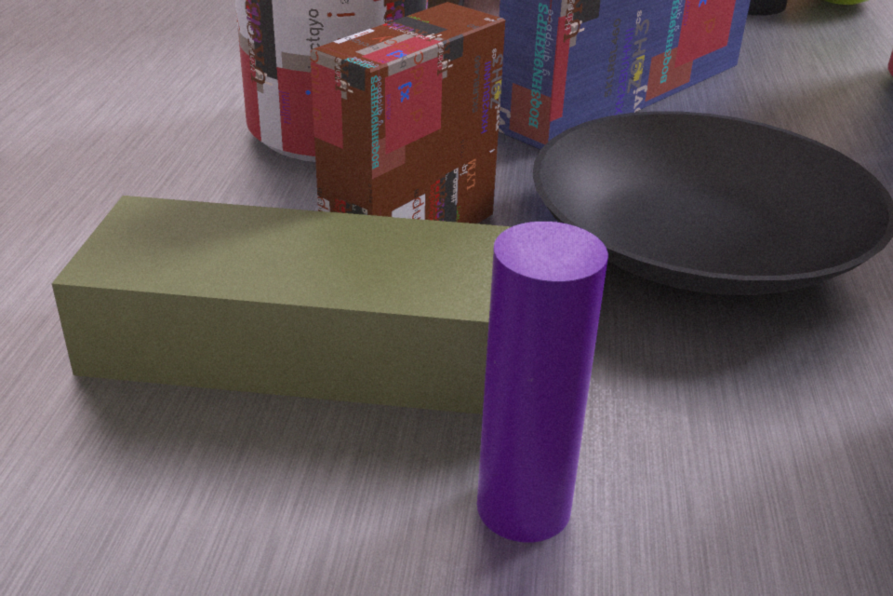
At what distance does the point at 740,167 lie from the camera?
1.428ft

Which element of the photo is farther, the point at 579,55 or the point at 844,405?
the point at 579,55

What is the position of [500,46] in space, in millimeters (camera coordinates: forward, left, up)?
(374, -21, 96)

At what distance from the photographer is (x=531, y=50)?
0.450m

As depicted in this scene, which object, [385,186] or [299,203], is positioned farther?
[299,203]

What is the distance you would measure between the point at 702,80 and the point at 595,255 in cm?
35.4

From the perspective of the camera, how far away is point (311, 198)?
0.425m

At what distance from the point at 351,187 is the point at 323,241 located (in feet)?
0.115

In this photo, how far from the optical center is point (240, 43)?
44.3 cm

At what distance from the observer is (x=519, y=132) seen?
1.560ft

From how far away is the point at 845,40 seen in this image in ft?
2.011

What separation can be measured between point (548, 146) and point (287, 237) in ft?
0.441

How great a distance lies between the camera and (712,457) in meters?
0.298

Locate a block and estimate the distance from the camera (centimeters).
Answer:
[283,303], 29.6 centimeters

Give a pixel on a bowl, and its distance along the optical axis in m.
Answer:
(714, 200), 0.425 m

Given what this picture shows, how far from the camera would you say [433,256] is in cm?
32.1

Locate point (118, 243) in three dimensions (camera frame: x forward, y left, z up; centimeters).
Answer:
(32.1, 10.7, 1.8)

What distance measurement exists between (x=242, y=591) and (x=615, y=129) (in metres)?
0.271
